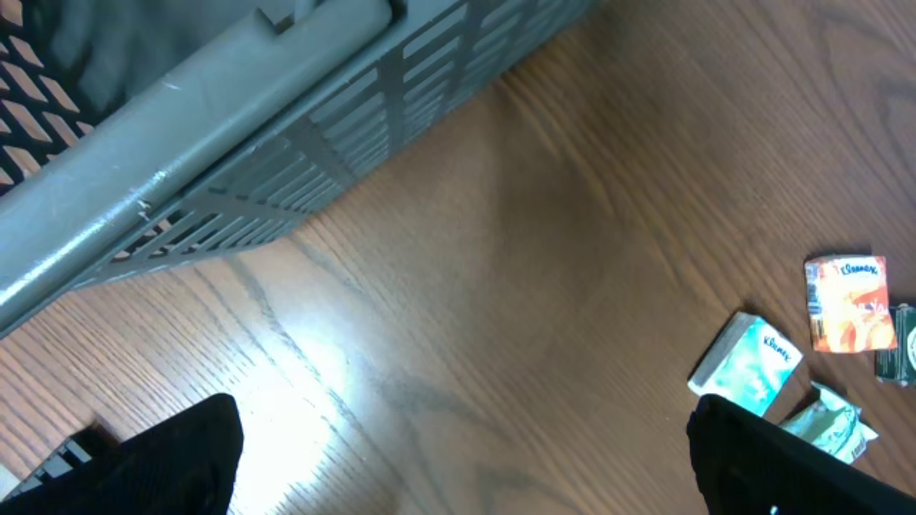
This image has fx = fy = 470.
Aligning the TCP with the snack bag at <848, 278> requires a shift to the right.
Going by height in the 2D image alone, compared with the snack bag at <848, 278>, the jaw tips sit lower.
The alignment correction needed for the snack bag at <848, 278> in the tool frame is 30 cm right and 10 cm down.
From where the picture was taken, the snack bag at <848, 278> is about 35 cm away.
